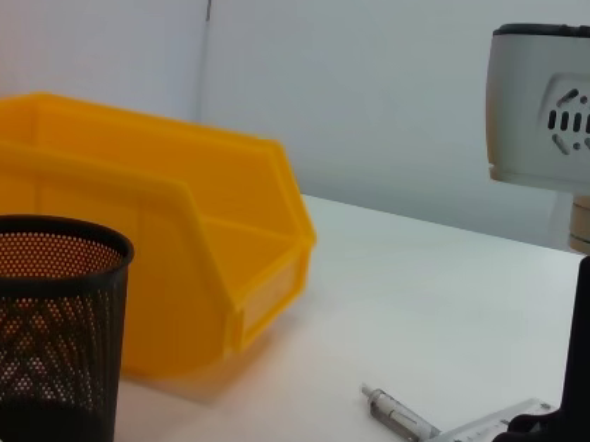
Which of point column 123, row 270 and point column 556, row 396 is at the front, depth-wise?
Going with point column 123, row 270.
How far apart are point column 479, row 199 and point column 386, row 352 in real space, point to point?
39.0 cm
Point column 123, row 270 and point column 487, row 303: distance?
Close to 37.3 cm.
